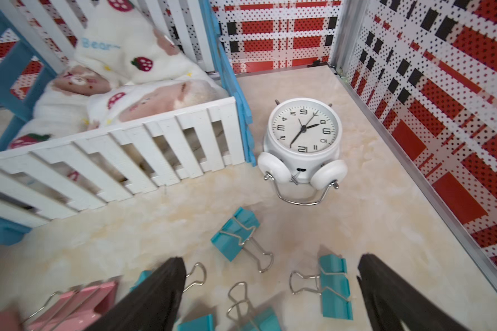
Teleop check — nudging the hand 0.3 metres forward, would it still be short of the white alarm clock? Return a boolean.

False

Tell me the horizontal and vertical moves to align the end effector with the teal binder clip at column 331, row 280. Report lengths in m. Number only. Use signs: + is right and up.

(0.064, -0.099)

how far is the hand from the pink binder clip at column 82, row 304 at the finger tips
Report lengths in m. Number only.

0.203

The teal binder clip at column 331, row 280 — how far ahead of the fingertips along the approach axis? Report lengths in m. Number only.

0.062

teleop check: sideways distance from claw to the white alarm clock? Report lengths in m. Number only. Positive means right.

0.034

